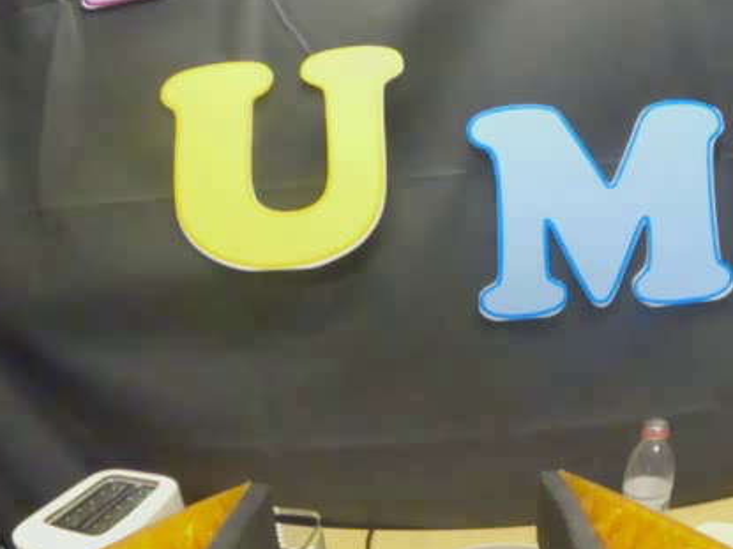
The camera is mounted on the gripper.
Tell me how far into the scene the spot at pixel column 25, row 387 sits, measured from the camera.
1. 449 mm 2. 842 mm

2. 842 mm

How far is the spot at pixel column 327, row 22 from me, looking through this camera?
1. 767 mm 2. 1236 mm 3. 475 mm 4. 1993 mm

1. 767 mm

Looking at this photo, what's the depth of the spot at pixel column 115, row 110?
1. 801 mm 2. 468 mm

1. 801 mm

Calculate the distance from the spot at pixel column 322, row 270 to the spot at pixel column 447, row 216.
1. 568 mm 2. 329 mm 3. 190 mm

3. 190 mm

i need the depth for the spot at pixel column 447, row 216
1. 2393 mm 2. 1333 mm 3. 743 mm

3. 743 mm

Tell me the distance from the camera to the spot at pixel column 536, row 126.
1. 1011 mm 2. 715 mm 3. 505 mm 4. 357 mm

2. 715 mm

